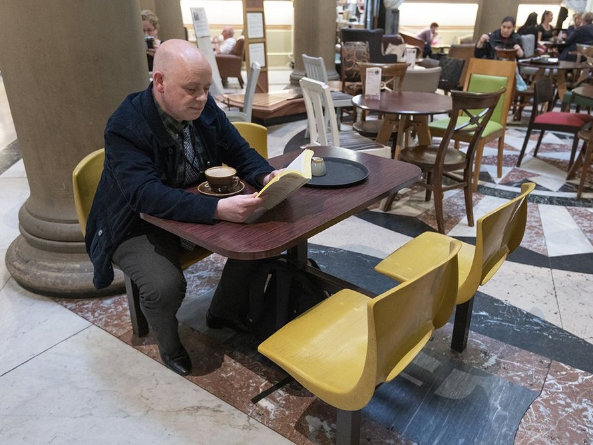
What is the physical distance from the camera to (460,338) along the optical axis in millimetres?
2161

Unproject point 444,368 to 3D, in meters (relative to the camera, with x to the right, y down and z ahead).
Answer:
(0.64, 0.63, 2.09)

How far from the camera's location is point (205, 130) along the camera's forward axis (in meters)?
1.95

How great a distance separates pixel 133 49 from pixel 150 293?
1339mm

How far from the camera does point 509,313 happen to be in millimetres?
2490

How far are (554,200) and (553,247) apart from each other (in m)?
0.98

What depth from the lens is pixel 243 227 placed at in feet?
5.07

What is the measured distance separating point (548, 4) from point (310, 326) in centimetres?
1517

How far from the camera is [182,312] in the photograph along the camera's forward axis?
246cm

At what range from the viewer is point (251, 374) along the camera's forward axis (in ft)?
6.69

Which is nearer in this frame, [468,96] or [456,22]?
[468,96]

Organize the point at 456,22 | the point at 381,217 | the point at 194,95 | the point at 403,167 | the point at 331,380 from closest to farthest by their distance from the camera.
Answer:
1. the point at 331,380
2. the point at 194,95
3. the point at 403,167
4. the point at 381,217
5. the point at 456,22

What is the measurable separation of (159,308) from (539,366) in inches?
64.5

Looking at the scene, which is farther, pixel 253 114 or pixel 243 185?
pixel 253 114

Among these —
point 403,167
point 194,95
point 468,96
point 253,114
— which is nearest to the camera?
point 194,95

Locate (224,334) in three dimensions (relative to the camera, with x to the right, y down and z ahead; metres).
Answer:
(-0.34, 0.53, 2.29)

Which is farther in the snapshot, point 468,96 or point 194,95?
point 468,96

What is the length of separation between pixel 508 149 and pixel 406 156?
8.03ft

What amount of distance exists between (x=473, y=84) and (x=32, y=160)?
3713mm

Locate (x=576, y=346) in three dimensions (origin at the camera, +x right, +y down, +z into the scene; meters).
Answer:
(1.31, 0.58, 2.25)

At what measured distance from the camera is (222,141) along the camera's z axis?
207cm

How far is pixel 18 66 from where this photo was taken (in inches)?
89.3

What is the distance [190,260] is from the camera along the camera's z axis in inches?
81.8
